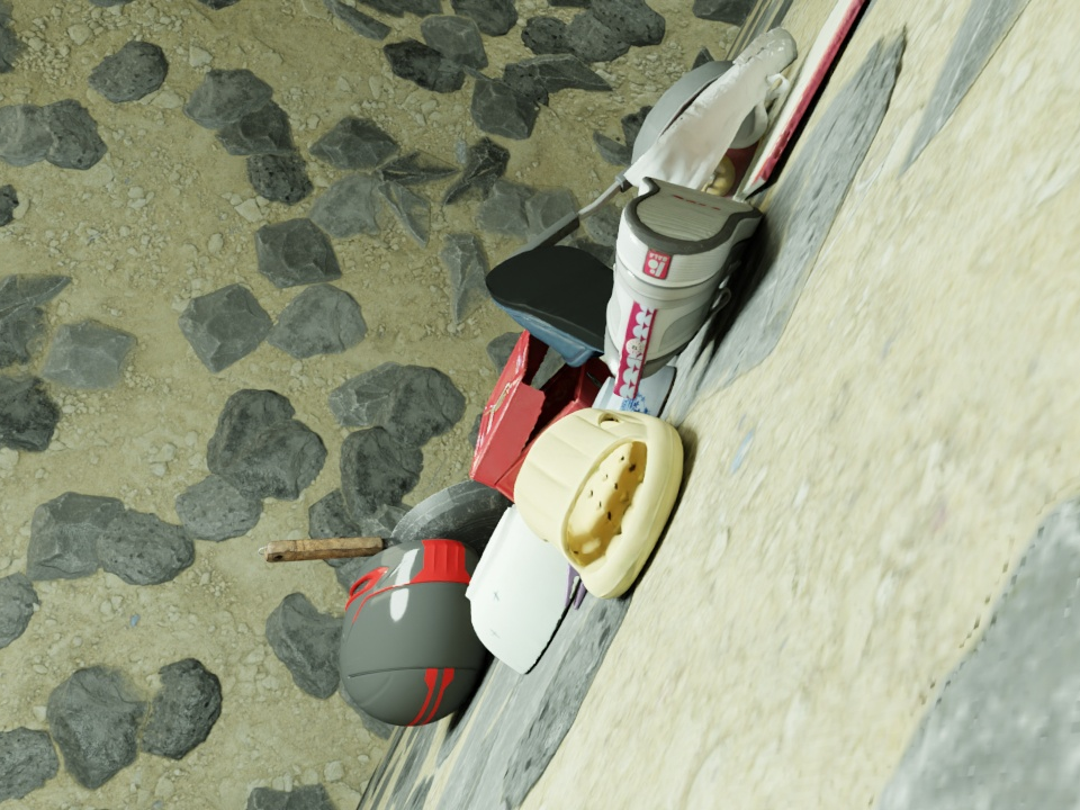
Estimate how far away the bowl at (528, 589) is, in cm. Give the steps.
Opposite edges: (549, 543), (489, 652)
Actual span across the line of sight ≈ 10.3 cm
Span in pixels = √((549 − 489)² + (652 − 543)²) = 124 px
Focal length ≈ 1030 px
Depth = focal length × actual span ÷ span in pixels = 1030 × 10.3 ÷ 124 = 85.6 cm
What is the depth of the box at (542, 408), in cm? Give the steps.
Opposite edges: (587, 360), (511, 498)
Actual span across the line of sight ≈ 15.2 cm
Span in pixels = √((587 − 511)² + (498 − 360)²) = 158 px
Depth = focal length × actual span ÷ span in pixels = 1030 × 15.2 ÷ 158 = 99.1 cm
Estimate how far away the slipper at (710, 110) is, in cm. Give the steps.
Opposite edges: (777, 28), (669, 182)
Actual span across the line of sight ≈ 17.3 cm
Span in pixels = √((777 − 669)² + (182 − 28)²) = 188 px
Depth = focal length × actual span ÷ span in pixels = 1030 × 17.3 ÷ 188 = 94.8 cm
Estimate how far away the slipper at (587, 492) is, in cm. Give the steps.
Opposite edges: (670, 423), (587, 591)
Actual span across the line of sight ≈ 12.5 cm
Span in pixels = √((670 − 587)² + (591 − 423)²) = 187 px
Depth = focal length × actual span ÷ span in pixels = 1030 × 12.5 ÷ 187 = 68.9 cm
